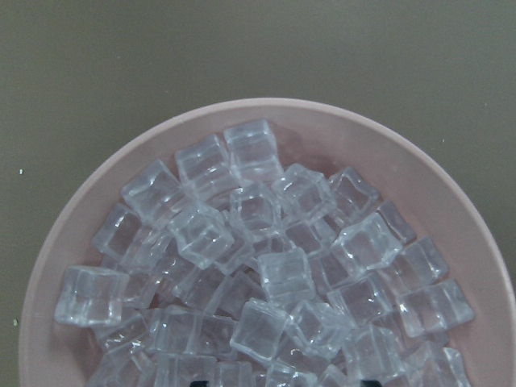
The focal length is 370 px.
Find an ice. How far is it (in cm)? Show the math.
Pixel: (436, 308)
Edges: (403, 321), (464, 297)
Apparent size = sqrt((464 - 403)^2 + (321 - 297)^2) = 66 px
Physical size ≈ 3.1 cm
Depth = focal length * physical size / apparent size = 370 * 3.1 / 66 = 17.4 cm
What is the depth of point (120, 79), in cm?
25.9
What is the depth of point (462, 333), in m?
0.187
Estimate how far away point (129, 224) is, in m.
0.171
